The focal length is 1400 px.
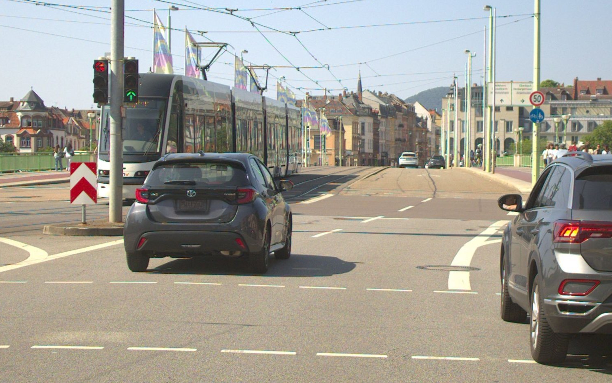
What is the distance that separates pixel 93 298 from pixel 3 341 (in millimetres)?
3002

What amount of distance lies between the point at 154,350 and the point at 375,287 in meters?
5.67

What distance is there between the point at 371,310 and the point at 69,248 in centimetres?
928

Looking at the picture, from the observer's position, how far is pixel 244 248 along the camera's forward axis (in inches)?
629

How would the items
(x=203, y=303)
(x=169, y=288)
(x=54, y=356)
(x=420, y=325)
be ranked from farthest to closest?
(x=169, y=288) → (x=203, y=303) → (x=420, y=325) → (x=54, y=356)

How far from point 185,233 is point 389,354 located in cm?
592

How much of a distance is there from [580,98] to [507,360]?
44655mm

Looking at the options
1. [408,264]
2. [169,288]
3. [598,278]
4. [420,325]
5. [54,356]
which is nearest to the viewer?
[598,278]

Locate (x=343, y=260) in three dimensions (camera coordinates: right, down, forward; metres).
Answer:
(0.53, 0.97, 19.81)

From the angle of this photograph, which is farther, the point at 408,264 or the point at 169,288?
the point at 408,264

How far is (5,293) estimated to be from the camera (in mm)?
14636

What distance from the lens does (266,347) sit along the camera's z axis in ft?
35.8

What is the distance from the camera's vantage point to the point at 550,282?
1030cm

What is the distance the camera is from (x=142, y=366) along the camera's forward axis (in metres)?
9.91

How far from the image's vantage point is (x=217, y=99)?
4245 cm

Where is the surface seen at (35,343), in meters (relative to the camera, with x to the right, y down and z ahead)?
(-2.11, 1.18, 10.94)

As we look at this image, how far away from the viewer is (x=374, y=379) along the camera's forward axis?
950cm

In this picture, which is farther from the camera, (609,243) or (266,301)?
(266,301)

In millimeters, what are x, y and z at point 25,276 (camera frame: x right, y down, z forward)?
(-3351, 1009, 16723)

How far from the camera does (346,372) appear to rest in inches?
383

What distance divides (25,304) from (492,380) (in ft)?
18.1

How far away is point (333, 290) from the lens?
15.5 metres

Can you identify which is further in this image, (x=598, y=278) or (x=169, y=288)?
(x=169, y=288)
